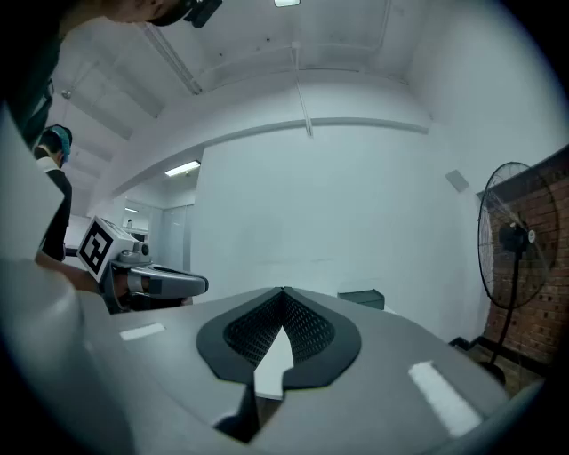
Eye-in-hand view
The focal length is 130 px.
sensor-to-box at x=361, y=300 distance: 59.4 cm.
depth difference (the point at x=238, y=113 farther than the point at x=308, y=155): 15.0 cm.
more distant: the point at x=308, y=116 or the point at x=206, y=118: The point at x=206, y=118.
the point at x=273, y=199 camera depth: 89.4 cm.
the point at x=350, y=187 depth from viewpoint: 81.8 cm.
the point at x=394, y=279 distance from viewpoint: 67.6 cm.
